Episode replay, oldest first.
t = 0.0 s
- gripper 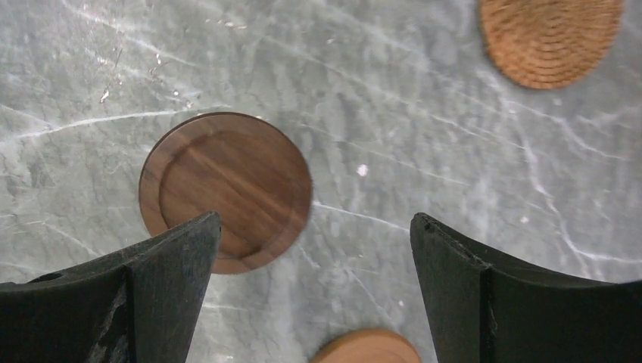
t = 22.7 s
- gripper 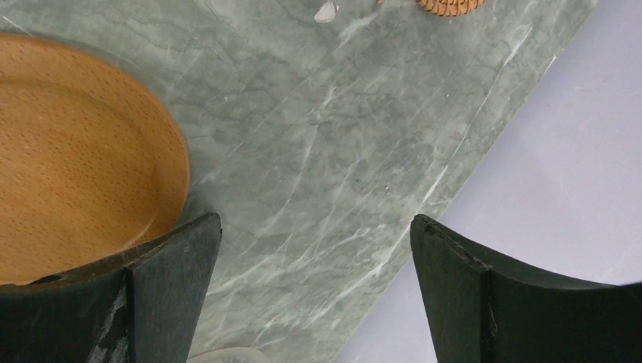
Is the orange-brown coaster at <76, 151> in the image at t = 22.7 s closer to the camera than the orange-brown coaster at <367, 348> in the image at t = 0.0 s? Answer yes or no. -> yes
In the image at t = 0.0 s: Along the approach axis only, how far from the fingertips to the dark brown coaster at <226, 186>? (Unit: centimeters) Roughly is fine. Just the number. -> 3
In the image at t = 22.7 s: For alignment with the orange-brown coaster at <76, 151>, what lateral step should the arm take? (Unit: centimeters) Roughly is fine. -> 8 to the left
